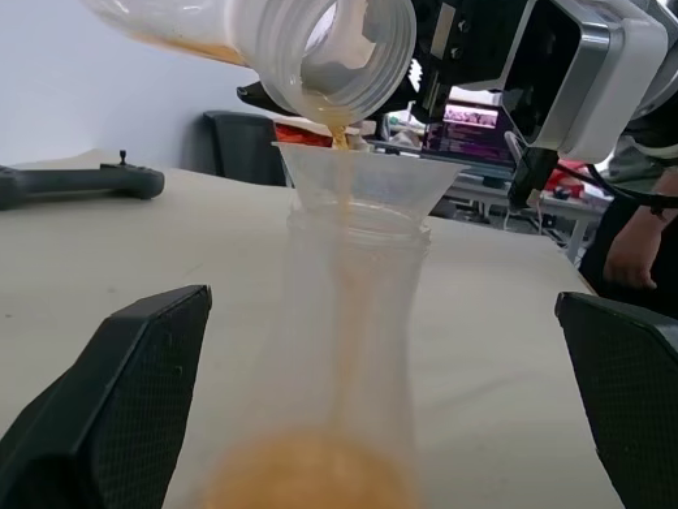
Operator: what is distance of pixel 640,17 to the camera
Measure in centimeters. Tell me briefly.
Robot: Close to 15.5 cm.
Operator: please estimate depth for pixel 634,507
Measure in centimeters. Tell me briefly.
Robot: 7.3 cm or so.
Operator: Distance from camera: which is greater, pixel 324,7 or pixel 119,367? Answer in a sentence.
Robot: Pixel 324,7 is the more distant one.
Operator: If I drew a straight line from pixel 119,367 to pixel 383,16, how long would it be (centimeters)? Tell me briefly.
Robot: roughly 13.6 cm
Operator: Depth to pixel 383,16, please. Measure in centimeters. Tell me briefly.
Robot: Somewhere near 16.0 cm.
